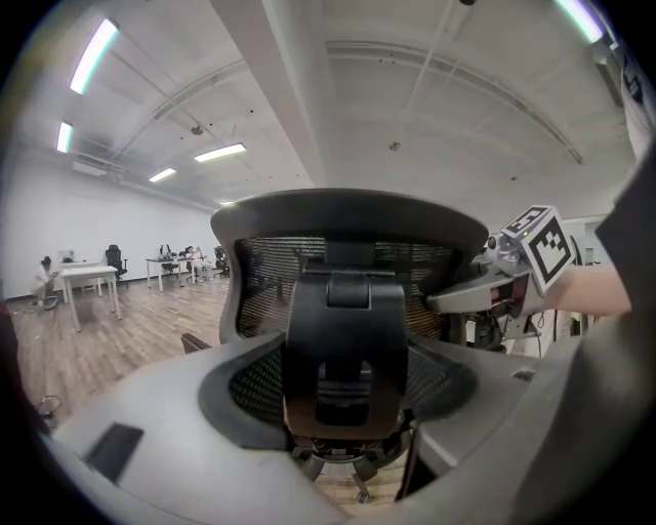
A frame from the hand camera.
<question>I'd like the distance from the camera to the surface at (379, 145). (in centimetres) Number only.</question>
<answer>273</answer>
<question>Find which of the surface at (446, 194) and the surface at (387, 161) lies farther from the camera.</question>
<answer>surface at (446, 194)</answer>
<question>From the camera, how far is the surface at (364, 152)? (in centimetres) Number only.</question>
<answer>302</answer>
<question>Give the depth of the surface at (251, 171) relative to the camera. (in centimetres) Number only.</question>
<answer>406</answer>
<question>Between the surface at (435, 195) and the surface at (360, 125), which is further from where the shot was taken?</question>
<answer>surface at (435, 195)</answer>
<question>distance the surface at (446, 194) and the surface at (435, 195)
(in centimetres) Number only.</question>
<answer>39</answer>
